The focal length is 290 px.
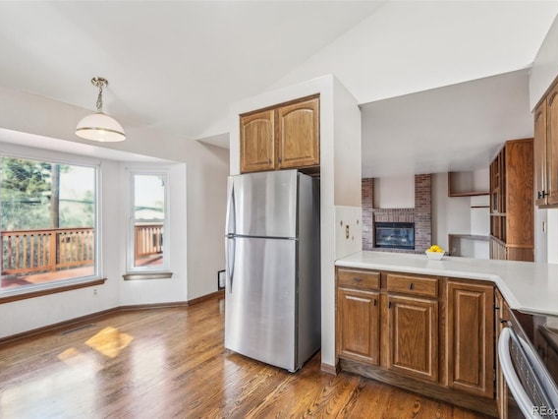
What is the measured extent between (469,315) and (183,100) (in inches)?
135

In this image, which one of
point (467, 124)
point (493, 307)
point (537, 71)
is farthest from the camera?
point (467, 124)

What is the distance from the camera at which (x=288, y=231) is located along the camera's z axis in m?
2.38

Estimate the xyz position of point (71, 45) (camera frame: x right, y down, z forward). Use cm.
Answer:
(-167, -132, 233)

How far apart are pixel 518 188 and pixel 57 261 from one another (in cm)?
608

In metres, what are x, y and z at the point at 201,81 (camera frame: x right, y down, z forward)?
(-0.84, -1.40, 3.15)

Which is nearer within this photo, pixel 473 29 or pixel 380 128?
pixel 473 29

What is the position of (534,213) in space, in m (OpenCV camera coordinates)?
(3.43, 0.06, 3.84)

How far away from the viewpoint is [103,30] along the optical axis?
2.28 metres

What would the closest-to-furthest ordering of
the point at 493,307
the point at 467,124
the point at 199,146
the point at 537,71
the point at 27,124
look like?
the point at 493,307 < the point at 537,71 < the point at 27,124 < the point at 467,124 < the point at 199,146

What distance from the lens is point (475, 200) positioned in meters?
7.02

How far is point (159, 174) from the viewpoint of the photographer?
4.23 metres

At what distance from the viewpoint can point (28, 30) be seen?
216cm

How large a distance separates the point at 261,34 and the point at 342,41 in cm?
81

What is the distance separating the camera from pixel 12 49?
2259 mm

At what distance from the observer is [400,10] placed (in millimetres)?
2521

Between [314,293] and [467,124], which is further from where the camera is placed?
[467,124]

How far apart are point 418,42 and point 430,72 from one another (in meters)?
0.28

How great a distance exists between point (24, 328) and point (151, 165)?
233cm

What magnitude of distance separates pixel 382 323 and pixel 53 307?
3590 millimetres

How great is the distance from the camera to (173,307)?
4.10 meters

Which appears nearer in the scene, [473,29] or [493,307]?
[493,307]

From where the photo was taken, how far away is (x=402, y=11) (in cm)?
252
